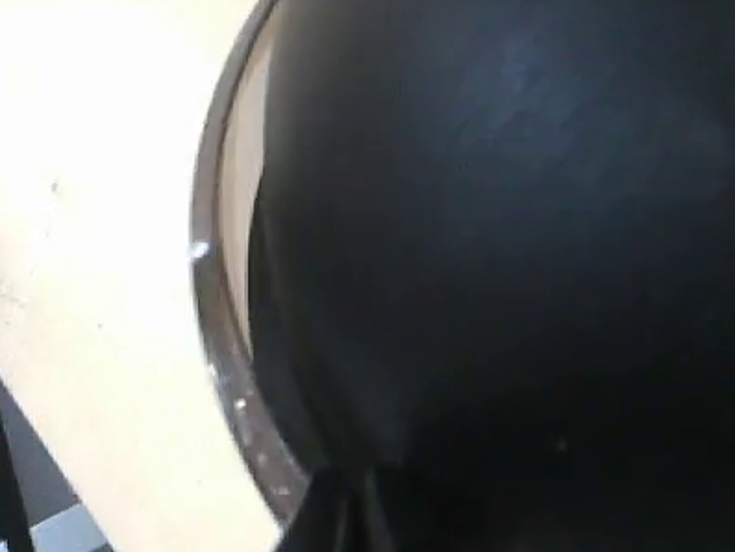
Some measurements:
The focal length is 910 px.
Prompt: So how far away from us is point (124, 484) in this picture?
A: 186 mm
B: 481 mm
C: 299 mm
Response: B

Prompt: I'd like to know which is nearer the camera: point (150, 156) or point (382, 551).
A: point (382, 551)
B: point (150, 156)
Response: A

Prompt: Is the camera more than 330 mm away from point (113, 232)?
A: No
B: Yes
Response: B

Prompt: Can you tell how far point (47, 221) is from the camera?
A: 527 mm
B: 933 mm
C: 1650 mm
Response: A

